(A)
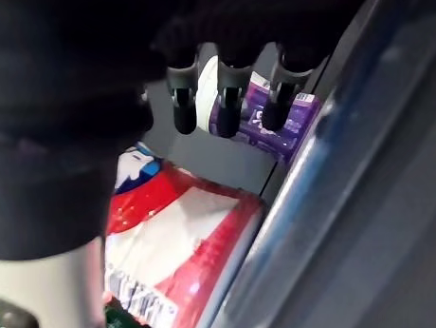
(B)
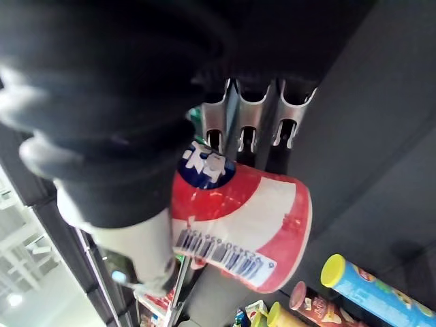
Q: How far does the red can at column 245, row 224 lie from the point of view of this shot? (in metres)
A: 0.093 m
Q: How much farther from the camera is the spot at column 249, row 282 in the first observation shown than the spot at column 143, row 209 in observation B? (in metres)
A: 0.033 m
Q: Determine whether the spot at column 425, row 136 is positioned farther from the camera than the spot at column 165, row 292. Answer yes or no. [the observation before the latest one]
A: No
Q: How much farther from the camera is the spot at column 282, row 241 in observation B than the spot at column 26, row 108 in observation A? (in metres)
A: 0.049 m
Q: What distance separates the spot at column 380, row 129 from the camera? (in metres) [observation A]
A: 0.081 m
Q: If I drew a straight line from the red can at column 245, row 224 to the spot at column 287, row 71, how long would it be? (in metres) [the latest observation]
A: 0.064 m
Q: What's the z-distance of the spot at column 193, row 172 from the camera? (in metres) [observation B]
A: 0.096 m
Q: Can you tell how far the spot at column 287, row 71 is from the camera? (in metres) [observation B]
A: 0.075 m
